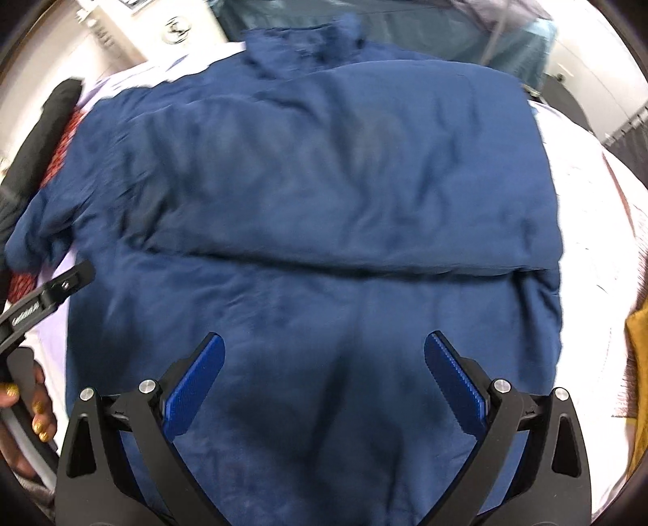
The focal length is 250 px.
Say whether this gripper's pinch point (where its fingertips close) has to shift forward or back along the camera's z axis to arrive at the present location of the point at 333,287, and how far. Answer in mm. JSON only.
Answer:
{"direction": "forward", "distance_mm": 71}

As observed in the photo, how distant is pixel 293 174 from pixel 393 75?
145 millimetres

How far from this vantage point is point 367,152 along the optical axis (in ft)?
0.61

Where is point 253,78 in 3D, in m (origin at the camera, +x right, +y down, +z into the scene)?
(-0.089, -0.243, 0.249)

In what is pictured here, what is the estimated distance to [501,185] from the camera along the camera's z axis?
15.7cm

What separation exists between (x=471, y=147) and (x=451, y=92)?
6.6 cm

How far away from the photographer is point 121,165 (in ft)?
0.70

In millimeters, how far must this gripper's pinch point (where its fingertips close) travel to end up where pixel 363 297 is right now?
74

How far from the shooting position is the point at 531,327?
6.28 inches

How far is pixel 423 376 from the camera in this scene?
0.17m

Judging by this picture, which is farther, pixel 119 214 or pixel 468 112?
pixel 119 214

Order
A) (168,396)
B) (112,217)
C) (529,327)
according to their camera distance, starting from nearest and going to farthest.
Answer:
(168,396)
(529,327)
(112,217)

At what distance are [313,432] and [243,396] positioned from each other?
66mm

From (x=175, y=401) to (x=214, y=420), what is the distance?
16.3 cm

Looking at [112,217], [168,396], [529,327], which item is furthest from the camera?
[112,217]

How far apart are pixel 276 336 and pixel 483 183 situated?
209mm

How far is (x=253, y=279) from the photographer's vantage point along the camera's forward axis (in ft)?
0.68

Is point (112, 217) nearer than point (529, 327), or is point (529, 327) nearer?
point (529, 327)

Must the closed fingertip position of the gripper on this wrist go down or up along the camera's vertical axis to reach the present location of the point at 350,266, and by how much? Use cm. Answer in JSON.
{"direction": "up", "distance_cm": 3.5}

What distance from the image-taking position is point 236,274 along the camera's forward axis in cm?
20.9

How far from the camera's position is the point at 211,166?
20.0 centimetres

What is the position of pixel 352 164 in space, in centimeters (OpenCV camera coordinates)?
(2.5, -8.0, 18.7)

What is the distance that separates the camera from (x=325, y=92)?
19.8 centimetres

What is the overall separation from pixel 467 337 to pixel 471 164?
0.466ft

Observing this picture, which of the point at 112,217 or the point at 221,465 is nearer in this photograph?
the point at 221,465

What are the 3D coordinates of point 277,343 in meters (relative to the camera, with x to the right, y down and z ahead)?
(-0.035, 0.063, 0.193)

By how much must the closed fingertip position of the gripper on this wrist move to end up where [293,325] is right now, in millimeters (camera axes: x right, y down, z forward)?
(-24, 12, 66)
